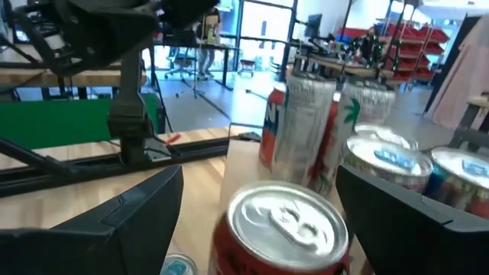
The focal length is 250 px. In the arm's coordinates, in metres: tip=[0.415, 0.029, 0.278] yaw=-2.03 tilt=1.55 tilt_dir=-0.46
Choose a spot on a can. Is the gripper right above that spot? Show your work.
Can: at (286, 221)
Spot straight below the gripper: (261, 215)
Gap right in the image ≈ 0.011 m
Gap up in the image ≈ -0.004 m
Image right, in the arm's axes = (cos(yaw), sin(yaw)) = (cos(-2.03), sin(-2.03)) = (-0.443, -0.896)
Image up, in the arm's axes = (-sin(yaw), cos(yaw)) = (0.896, -0.443)
Move = gap right * image right + gap up * image up = 0.011 * (-0.443, -0.896) + (-0.004) * (0.896, -0.443) = (-0.008, -0.008) m
Goal = tip + move = (0.415, 0.029) + (-0.008, -0.008) = (0.407, 0.021) m
Length of the move = sqrt((-0.008)^2 + (-0.008)^2) = 0.011 m
Lined up (within 0.02 m)? 0.011 < 0.02, so yes
